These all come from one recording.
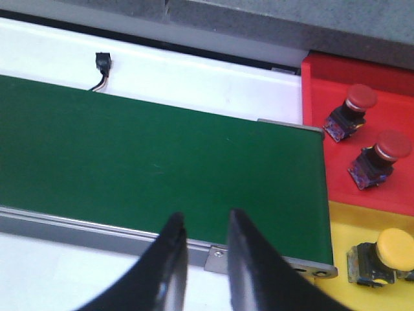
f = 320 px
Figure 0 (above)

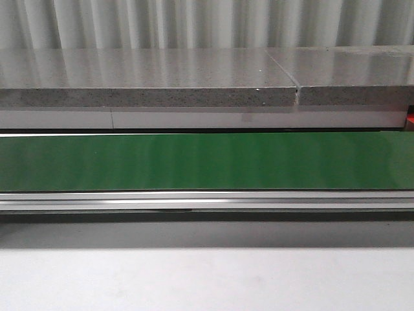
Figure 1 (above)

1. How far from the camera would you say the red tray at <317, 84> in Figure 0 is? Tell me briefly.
I'd estimate 20.1 inches.
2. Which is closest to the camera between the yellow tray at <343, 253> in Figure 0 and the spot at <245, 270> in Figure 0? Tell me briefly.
Pretty sure it's the spot at <245, 270> in Figure 0.
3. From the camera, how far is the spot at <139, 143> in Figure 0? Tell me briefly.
About 13.0 inches.
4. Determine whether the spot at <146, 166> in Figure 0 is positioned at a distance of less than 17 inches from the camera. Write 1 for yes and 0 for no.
1
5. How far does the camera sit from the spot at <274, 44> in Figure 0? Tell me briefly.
Approximately 18.8 inches.
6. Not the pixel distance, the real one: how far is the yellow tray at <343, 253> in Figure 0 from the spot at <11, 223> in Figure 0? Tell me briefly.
About 13.5 inches apart.
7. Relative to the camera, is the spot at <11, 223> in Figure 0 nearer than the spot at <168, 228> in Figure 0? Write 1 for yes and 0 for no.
0
